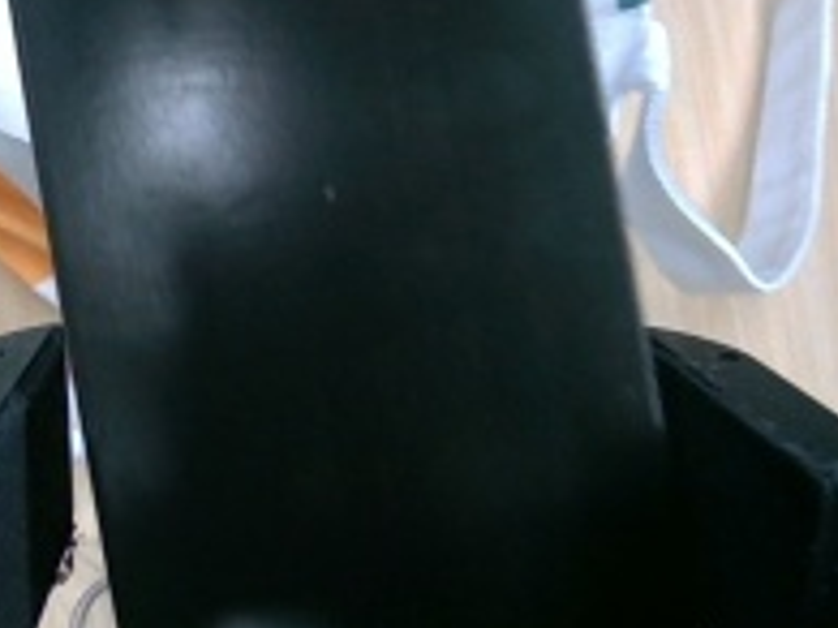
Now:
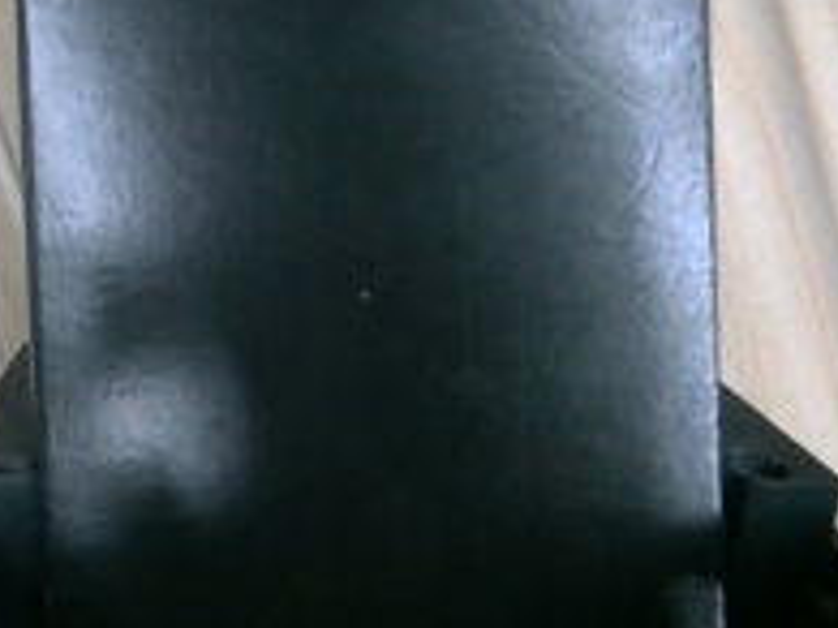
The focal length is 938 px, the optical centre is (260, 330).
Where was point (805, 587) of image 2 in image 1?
on the gripper
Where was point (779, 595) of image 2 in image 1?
on the gripper
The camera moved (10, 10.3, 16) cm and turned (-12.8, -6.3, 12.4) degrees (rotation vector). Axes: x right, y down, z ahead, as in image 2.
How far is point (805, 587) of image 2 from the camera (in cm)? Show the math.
Same point in image 1: it moves with the camera, so can't triangulate
Depth: about 7.4 cm
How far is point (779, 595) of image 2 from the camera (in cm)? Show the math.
Same point in image 1: it moves with the camera, so can't triangulate
Depth: about 7.4 cm
